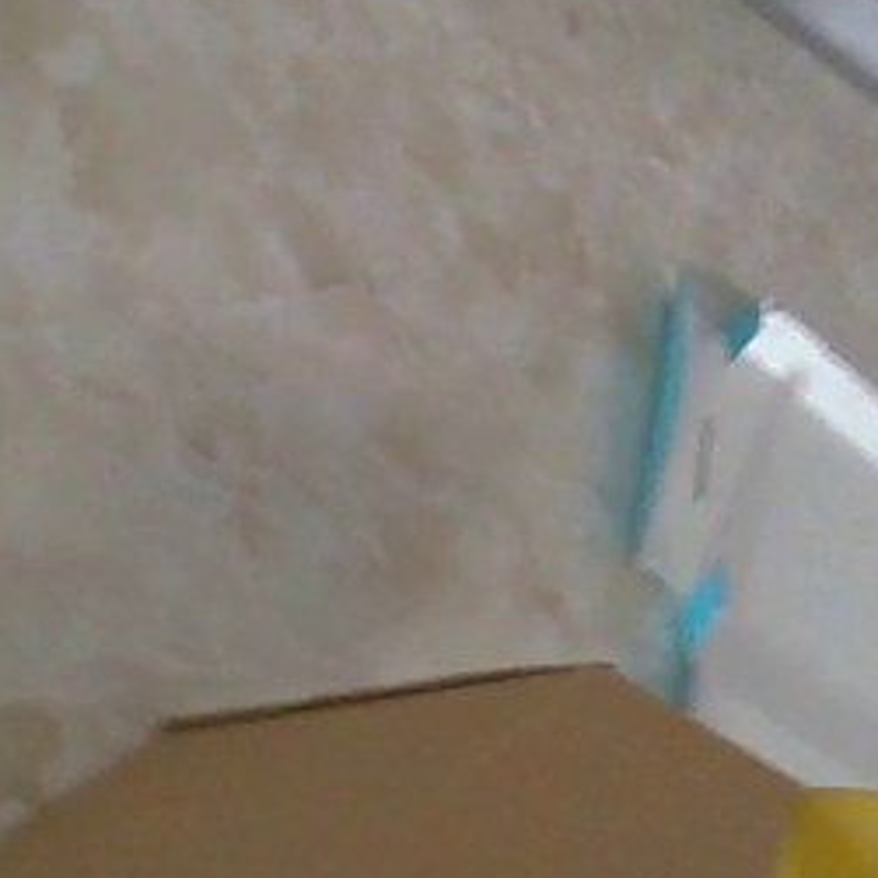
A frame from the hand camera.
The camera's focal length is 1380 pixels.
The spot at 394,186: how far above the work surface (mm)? It's 0 millimetres up.
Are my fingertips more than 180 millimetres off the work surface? yep
